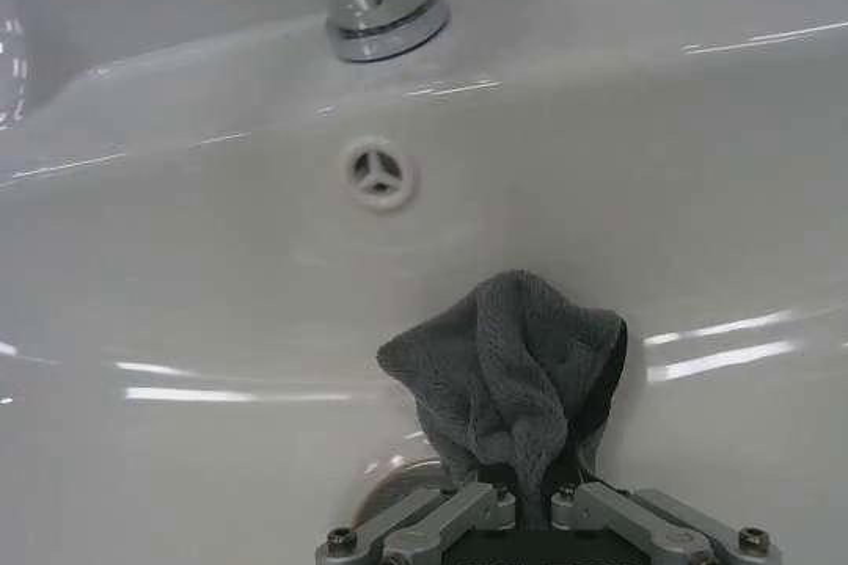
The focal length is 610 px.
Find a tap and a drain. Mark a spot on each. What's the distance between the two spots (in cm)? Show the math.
Tap: pixel (385, 5), depth ≈ 23.1 cm
Drain: pixel (379, 170), depth ≈ 22.8 cm
Difference in the image plane ≈ 6.4 cm
Depth difference = 23.1 − 22.8 = 0.3 cm
Straight-line distance = √(difference in the image plane² + depth difference²) = √(6.4² + 0.3²) = 6.4 cm
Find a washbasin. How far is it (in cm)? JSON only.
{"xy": [738, 151], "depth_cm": 19.9}
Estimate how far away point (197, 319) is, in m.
0.281
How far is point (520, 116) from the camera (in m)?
0.210
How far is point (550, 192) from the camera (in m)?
0.220
